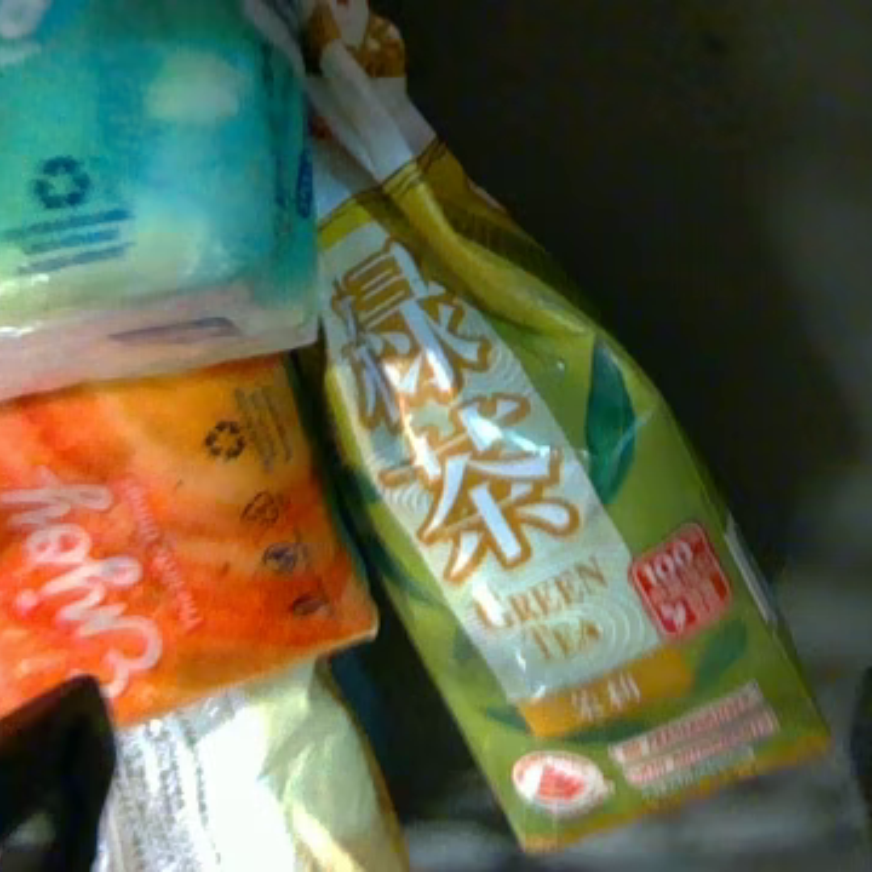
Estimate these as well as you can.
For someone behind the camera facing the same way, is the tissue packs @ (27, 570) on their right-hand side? no
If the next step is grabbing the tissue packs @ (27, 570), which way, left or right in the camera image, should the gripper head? left
